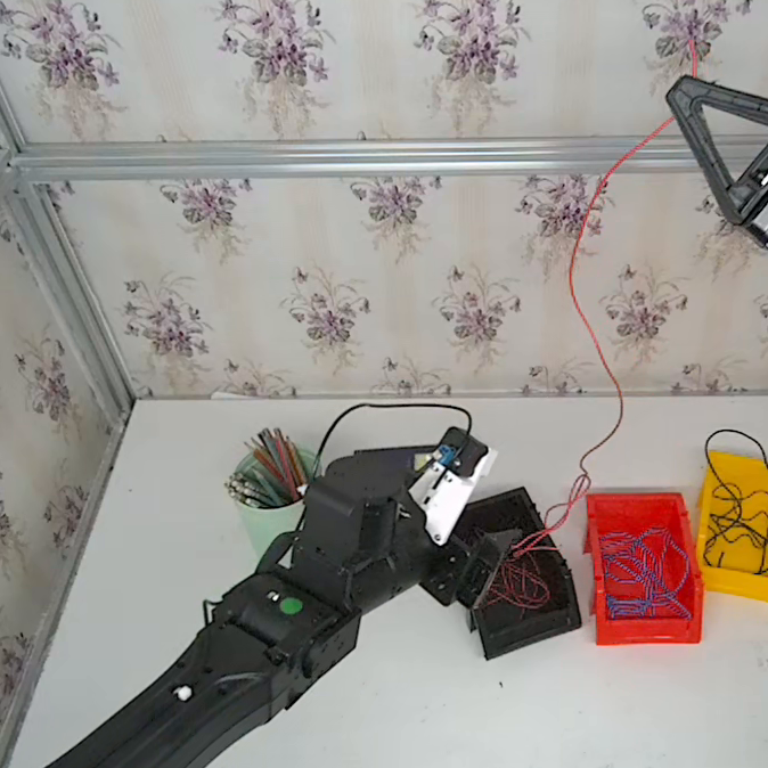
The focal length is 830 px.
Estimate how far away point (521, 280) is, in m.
1.135
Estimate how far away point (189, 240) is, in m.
1.079
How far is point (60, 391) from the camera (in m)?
1.111
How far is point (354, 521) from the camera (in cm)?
57.7
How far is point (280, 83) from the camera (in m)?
0.931
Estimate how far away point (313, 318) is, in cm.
117.1
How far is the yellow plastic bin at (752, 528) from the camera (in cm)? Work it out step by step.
Edge pixels: (752, 458), (752, 599)
Actual size: about 18.1 cm
Size in pixels = 599 - 458 = 141 px
Depth = focal length * actual size / size in pixels = 830 * 18.1 / 141 = 106.5 cm
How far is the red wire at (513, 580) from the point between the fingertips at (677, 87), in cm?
66.1
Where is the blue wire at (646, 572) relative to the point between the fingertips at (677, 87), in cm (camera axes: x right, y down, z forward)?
8.5, 32.7, 55.2
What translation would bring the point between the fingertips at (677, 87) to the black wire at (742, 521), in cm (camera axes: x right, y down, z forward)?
22.0, 26.9, 61.7
